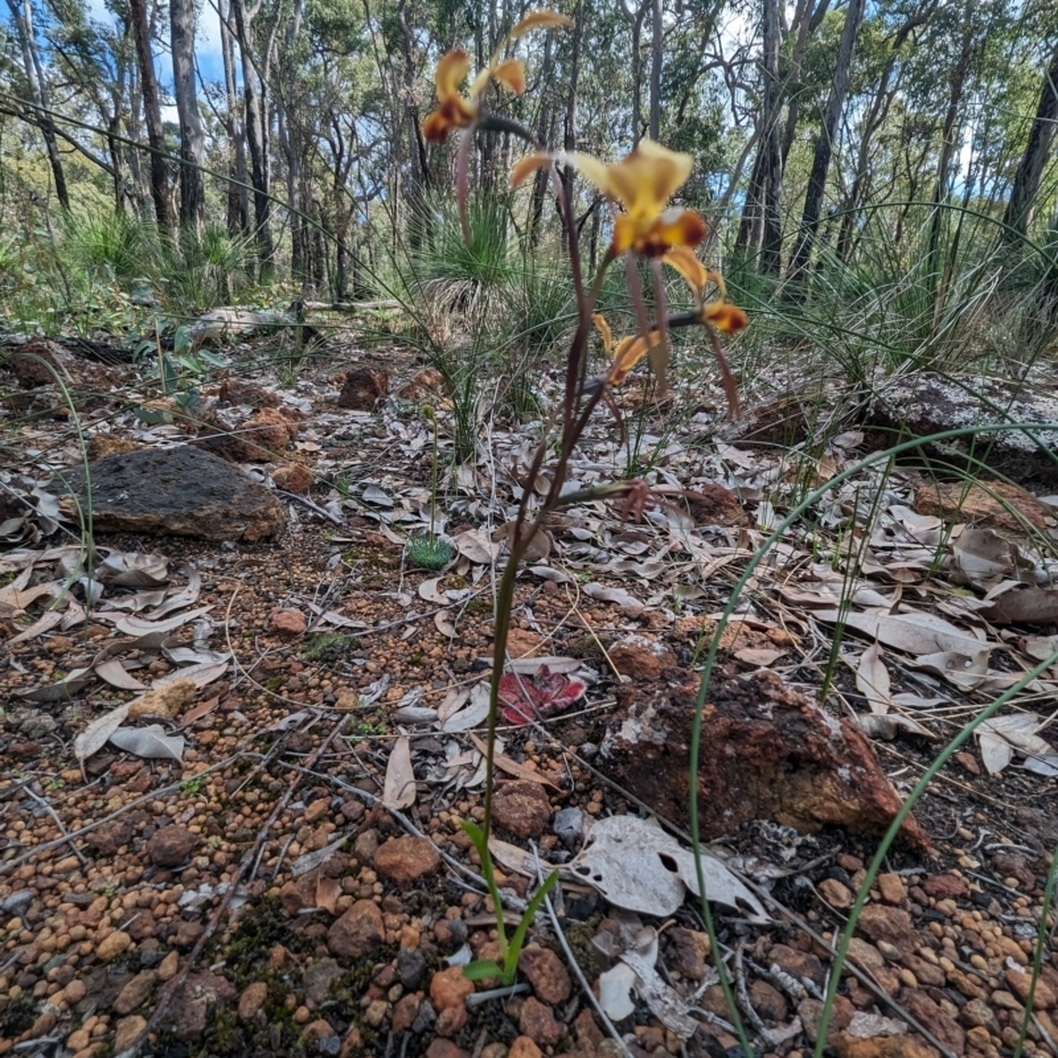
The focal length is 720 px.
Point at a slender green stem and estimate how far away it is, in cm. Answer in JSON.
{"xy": [434, 486], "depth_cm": 47.8}
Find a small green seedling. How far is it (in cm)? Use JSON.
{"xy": [497, 907], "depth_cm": 23.4}
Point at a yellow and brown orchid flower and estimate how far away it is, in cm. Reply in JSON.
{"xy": [635, 196], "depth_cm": 17.4}
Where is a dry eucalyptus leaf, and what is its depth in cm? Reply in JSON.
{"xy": [653, 869], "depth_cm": 27.4}
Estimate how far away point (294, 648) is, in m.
0.39
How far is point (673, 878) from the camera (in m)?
0.27
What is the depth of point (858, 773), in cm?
28.3
